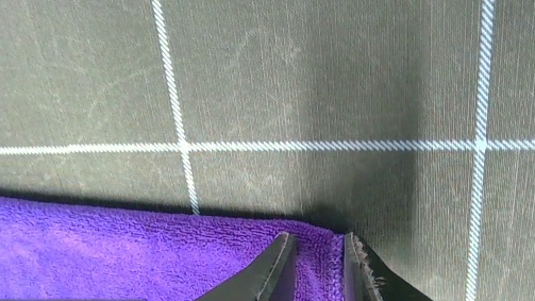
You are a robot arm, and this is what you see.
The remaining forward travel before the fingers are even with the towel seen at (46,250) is 2 cm.
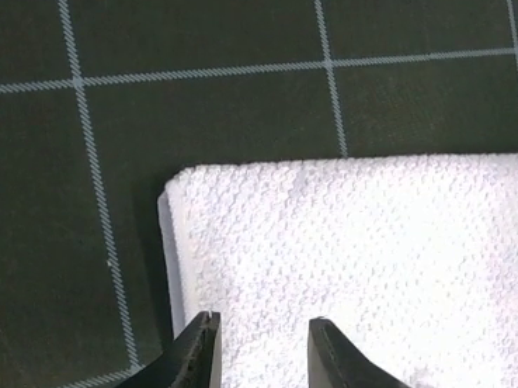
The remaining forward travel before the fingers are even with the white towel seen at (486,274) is 8 cm.
